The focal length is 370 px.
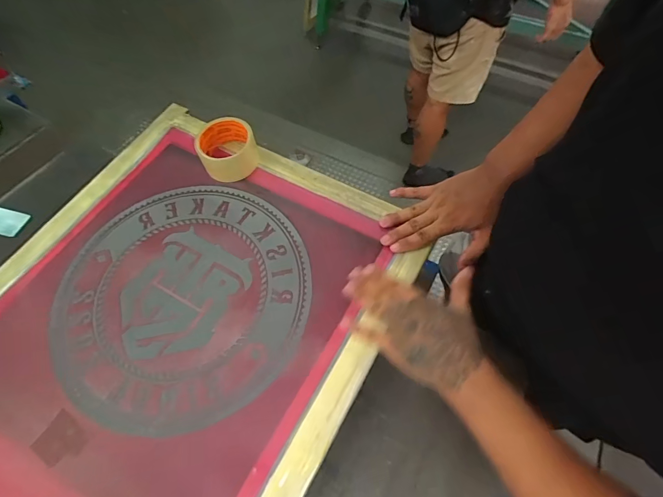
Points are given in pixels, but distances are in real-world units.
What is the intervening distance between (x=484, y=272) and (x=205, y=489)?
0.433m

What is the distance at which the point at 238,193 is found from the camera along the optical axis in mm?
571

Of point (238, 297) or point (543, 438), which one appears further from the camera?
point (238, 297)

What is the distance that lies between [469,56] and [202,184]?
1024mm

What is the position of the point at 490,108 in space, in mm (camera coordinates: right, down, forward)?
(819, -721, 1882)

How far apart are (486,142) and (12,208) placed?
1885 millimetres

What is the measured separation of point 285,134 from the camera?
1875 millimetres

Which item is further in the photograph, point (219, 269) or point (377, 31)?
point (377, 31)

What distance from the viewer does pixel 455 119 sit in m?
1.847

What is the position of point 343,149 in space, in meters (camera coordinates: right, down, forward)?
(0.061, -0.497, 1.838)

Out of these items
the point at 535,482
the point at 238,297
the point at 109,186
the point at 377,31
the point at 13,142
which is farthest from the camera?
the point at 377,31

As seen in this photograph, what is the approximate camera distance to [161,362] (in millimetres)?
451

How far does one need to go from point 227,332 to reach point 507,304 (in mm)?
373

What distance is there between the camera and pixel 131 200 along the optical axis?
22.41 inches

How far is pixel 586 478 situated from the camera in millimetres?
288

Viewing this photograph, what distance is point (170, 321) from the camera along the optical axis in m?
0.477

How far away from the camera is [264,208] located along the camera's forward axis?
55.5 centimetres

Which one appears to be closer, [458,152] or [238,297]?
[238,297]

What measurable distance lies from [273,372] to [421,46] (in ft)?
4.153

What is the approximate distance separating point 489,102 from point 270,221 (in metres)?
1.759

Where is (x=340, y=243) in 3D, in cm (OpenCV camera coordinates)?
(1.3, -0.7, 52.4)

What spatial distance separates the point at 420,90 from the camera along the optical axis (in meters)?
1.512

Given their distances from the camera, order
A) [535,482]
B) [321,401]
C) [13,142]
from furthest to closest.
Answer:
[13,142] → [321,401] → [535,482]
